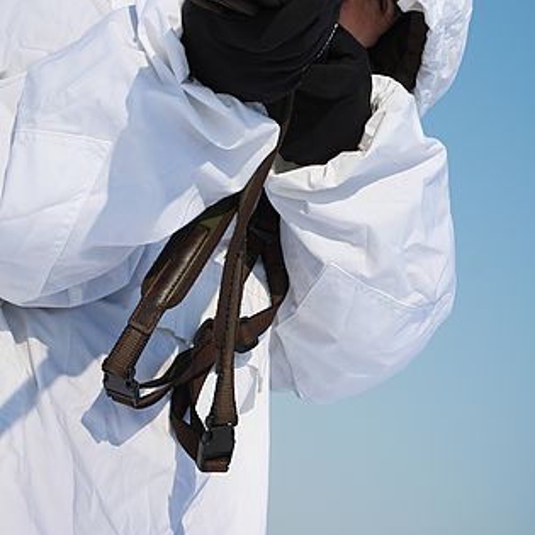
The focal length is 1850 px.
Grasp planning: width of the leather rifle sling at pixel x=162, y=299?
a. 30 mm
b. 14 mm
a.
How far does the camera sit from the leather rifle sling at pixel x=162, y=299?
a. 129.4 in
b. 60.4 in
b.
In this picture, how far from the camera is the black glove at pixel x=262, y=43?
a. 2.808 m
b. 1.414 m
b.
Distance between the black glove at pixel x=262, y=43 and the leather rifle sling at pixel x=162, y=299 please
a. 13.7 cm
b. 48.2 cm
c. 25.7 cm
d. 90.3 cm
c.
